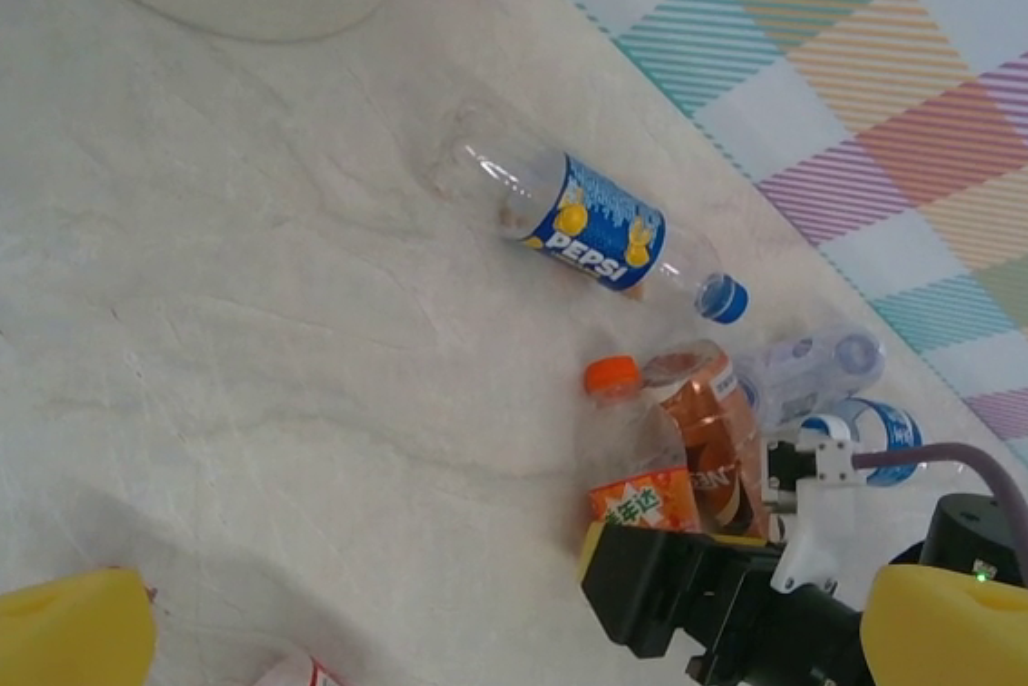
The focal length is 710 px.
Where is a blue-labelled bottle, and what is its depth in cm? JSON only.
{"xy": [553, 205], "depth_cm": 38.3}
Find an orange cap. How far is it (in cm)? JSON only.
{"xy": [613, 371], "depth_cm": 41.7}
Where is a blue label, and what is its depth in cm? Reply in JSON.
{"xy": [597, 229], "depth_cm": 39.7}
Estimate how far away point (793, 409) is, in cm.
48.1
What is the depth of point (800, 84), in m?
0.52
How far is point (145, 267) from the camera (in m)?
0.31
